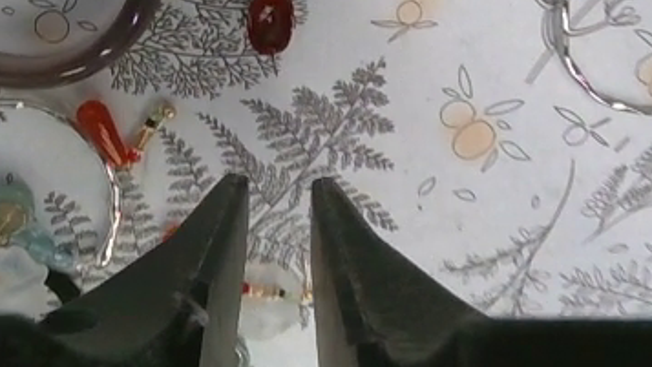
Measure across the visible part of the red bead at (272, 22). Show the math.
Actual size ≈ 1.2 cm
Endpoints: (249, 22), (294, 22)
Size in pixels = 294 − 249 = 45 px
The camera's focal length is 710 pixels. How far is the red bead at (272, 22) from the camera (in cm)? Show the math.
Depth = focal length × actual size / size in pixels = 710 × 1.2 / 45 = 18.9 cm
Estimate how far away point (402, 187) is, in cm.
21.1
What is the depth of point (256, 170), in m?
0.207
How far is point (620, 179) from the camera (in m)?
0.214
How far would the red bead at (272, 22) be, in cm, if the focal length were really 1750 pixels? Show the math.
Depth = focal length × actual size / size in pixels = 1750 × 1.2 / 45 = 46.7 cm
